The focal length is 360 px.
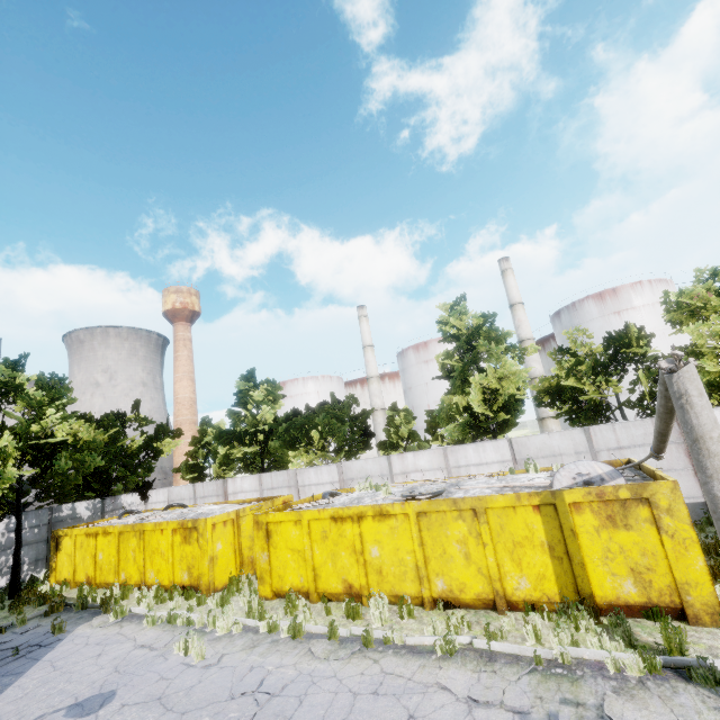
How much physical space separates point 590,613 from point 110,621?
14.1m

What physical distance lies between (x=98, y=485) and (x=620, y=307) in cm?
5029

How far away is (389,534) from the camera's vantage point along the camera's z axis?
10039 millimetres

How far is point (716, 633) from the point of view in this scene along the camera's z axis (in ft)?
21.6

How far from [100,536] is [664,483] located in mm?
21016

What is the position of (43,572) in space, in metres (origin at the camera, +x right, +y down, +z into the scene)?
(-18.24, 12.21, 20.73)

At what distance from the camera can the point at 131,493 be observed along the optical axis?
84.7ft

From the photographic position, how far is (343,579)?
1050 centimetres

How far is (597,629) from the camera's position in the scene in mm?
6602

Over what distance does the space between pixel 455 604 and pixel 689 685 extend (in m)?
4.61

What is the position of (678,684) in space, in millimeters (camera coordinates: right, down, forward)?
(4911, 4997, 5543)

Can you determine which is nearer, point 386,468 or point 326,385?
point 386,468

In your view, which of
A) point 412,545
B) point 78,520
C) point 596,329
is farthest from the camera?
point 596,329

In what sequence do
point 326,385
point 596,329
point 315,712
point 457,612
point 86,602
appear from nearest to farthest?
1. point 315,712
2. point 457,612
3. point 86,602
4. point 596,329
5. point 326,385

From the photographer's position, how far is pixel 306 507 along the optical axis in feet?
41.3

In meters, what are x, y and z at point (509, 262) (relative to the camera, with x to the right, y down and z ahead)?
(19.25, -12.57, 46.50)

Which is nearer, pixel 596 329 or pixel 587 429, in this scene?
pixel 587 429

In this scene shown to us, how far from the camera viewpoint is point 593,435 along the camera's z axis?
1406cm

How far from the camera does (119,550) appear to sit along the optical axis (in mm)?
15664

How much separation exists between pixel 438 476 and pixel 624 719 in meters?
11.8

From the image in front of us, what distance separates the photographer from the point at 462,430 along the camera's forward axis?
1856 cm

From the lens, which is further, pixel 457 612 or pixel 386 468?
pixel 386 468

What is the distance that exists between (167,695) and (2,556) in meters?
20.0
